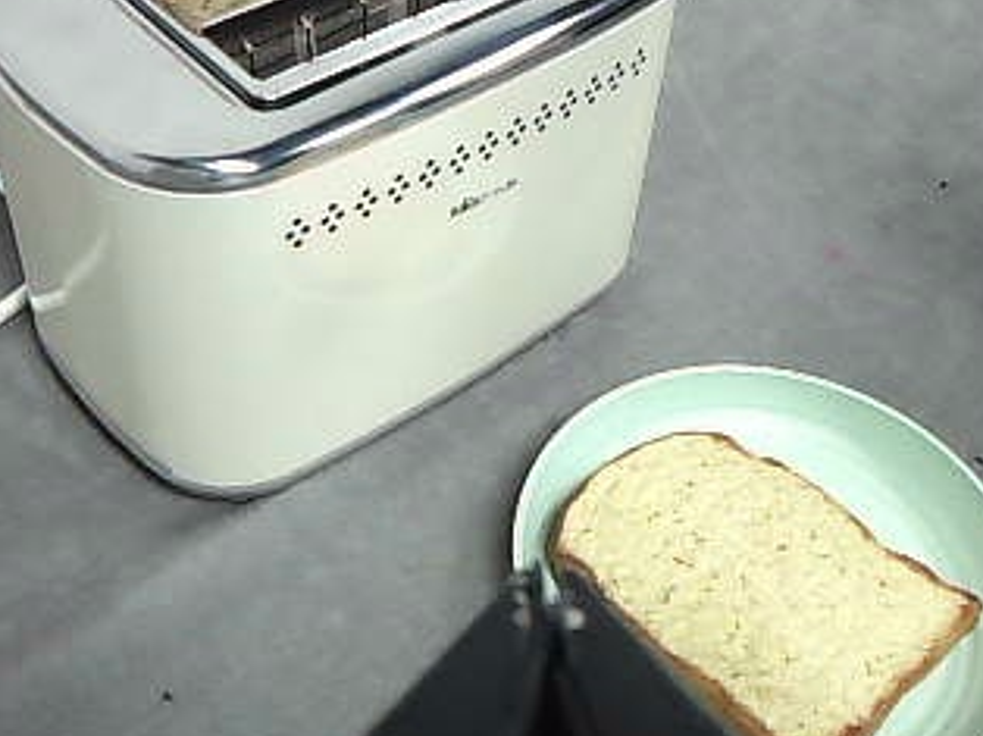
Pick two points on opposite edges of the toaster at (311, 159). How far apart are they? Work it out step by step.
True size ≈ 25.7 cm
Endpoints: (18, 253), (666, 46)
Apparent size = √((666 − 18)² + (253 − 46)²) = 680 px
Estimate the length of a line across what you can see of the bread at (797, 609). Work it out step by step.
True size ≈ 13.5 cm
Endpoints: (626, 456), (896, 699)
Apparent size = √((896 − 626)² + (699 − 456)²) = 363 px
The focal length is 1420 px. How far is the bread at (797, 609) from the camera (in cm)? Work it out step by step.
Distance = focal length × true size / apparent size = 1420 × 13.5 / 363 = 52.8 cm
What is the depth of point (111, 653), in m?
0.514
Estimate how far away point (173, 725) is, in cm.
49.7
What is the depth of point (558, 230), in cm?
57.2
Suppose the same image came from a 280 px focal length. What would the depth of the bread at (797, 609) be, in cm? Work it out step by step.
Distance = focal length × true size / apparent size = 280 × 13.5 / 363 = 10.4 cm
